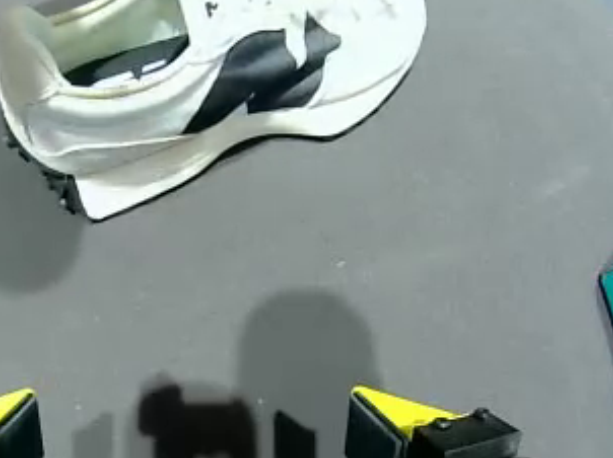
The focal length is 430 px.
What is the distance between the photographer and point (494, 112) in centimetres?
31.3

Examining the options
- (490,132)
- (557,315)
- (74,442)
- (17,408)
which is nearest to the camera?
(17,408)

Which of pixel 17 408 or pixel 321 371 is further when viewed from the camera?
pixel 321 371

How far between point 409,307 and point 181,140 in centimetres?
15.8

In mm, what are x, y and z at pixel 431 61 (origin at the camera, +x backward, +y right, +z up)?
(-323, 107, 133)

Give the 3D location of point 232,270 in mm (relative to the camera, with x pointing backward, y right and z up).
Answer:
(-236, -41, -23)

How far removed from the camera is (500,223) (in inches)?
10.84

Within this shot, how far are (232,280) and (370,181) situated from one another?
0.107 m

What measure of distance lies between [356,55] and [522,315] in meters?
0.193

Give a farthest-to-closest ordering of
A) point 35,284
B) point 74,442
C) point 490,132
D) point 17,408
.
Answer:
point 490,132, point 35,284, point 74,442, point 17,408

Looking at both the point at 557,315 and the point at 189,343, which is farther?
the point at 557,315

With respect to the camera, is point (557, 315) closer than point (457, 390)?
No

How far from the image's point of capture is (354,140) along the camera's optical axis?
28.0 cm

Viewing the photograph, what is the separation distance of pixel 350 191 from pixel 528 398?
0.580 feet

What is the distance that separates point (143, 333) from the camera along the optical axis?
214mm

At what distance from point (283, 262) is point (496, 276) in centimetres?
14.0

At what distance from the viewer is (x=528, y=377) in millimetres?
239

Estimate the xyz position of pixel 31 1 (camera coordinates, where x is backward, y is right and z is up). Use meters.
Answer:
(-0.301, -0.241, 0.222)

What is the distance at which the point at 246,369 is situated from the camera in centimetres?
21.7

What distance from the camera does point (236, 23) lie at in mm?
191

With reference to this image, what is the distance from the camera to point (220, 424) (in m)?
0.204

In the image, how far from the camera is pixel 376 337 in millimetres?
234

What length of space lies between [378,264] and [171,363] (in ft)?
0.424
